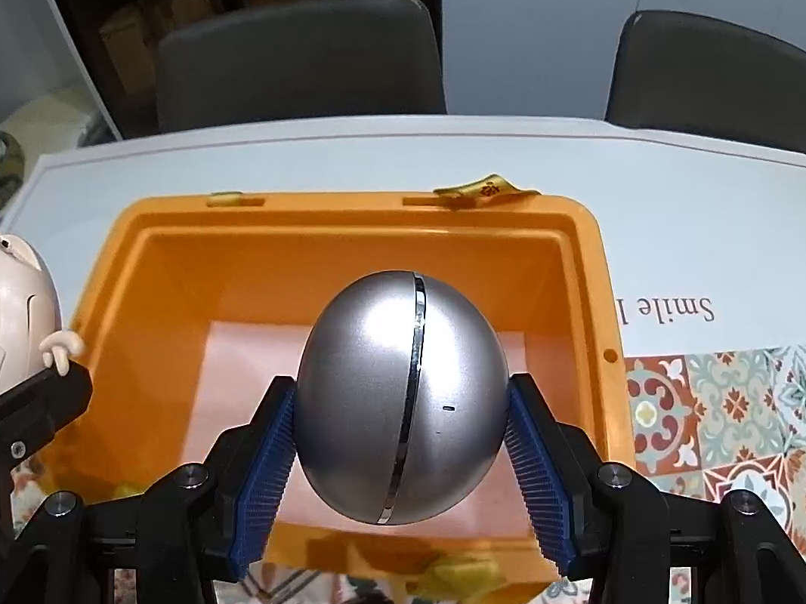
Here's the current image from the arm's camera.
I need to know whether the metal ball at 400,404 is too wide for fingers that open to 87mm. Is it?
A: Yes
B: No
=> B
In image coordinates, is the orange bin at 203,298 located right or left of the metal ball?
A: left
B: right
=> A
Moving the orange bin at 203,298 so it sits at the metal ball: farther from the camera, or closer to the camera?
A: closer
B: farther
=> A
